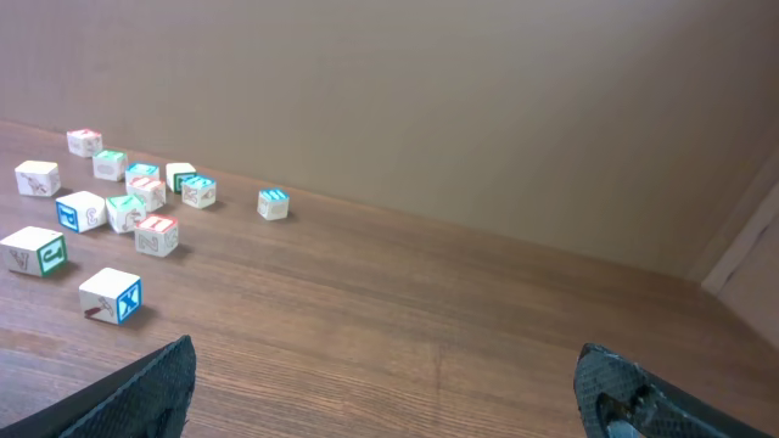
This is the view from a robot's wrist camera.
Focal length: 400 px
Relative to the jaws, the side-to-side position of the pale cube seen at [112, 291] is 21 centimetres left.
In the pointing direction, the distance still to close between the jaws and the pale cube seen at [112, 291] is 18 centimetres.
